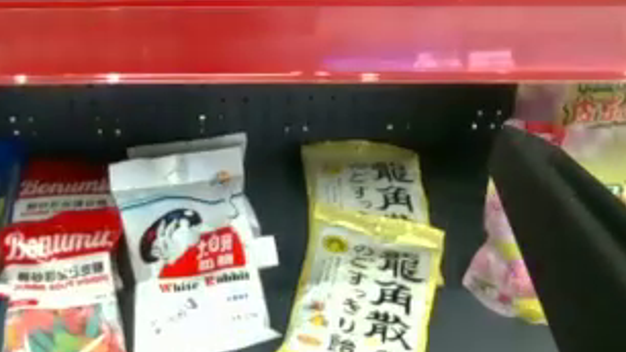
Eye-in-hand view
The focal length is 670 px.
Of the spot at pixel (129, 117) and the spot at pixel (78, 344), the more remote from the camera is the spot at pixel (129, 117).
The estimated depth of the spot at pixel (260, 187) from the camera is 76.7 cm.
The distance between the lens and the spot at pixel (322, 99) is 77.0 cm.
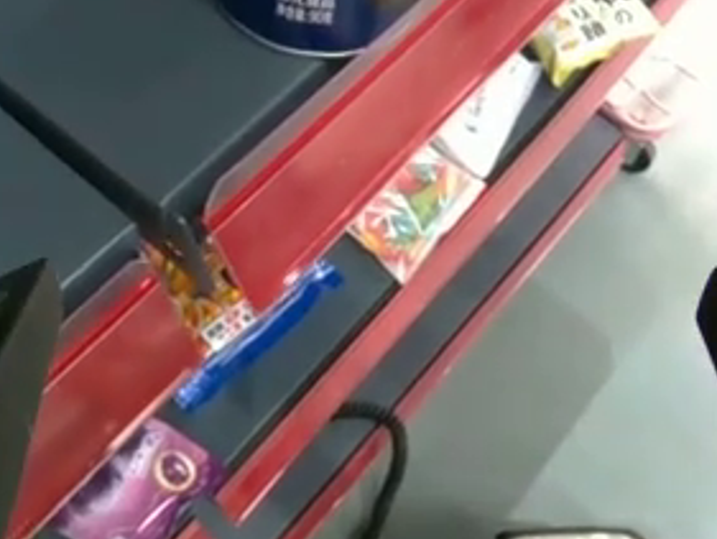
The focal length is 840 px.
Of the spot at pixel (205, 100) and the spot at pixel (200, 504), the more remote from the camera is the spot at pixel (200, 504).
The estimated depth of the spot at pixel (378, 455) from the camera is 115.6 cm.
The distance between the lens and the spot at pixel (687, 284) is 143.0 cm.
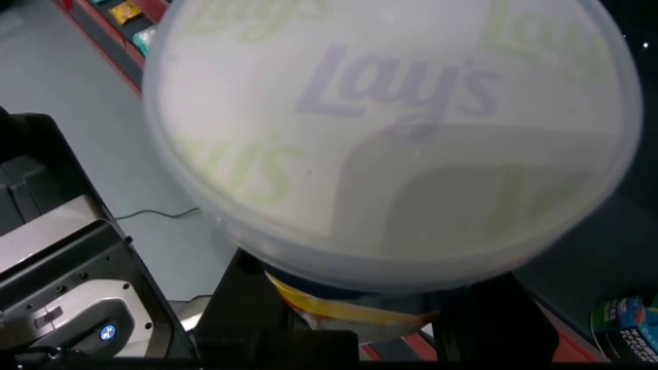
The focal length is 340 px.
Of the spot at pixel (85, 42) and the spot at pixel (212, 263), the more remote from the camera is the spot at pixel (85, 42).
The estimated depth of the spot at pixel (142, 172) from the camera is 141.8 cm.
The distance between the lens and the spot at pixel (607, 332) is 24.1 cm.
